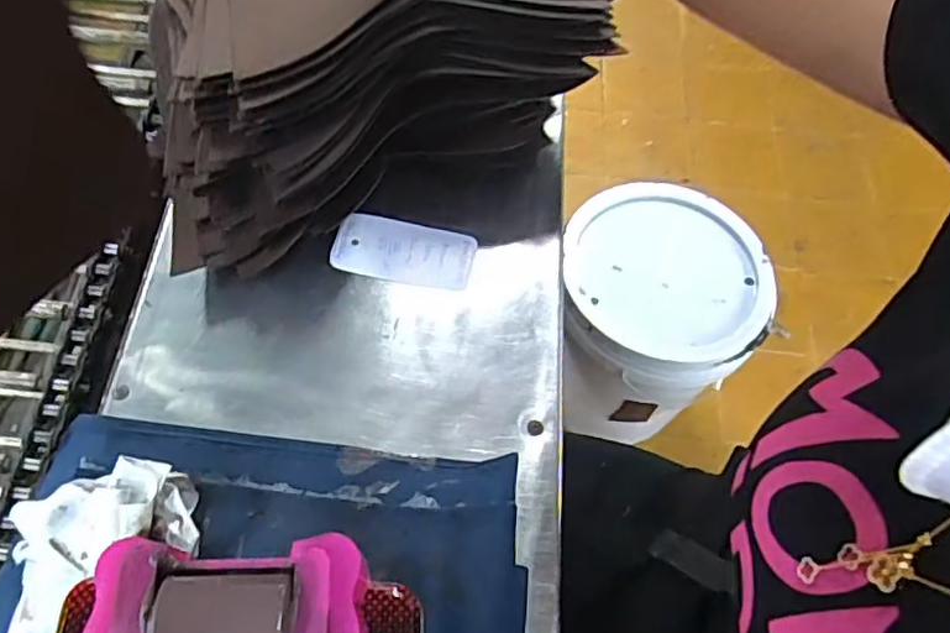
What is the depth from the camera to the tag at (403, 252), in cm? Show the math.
Edges: (333, 239), (471, 269)
Physical size across the view ≈ 10.5 cm
Size in pixels = √((471 − 333)² + (269 − 239)²) = 141 px
Focal length ≈ 710 px
Distance = focal length × physical size / size in pixels = 710 × 10.5 / 141 = 52.9 cm
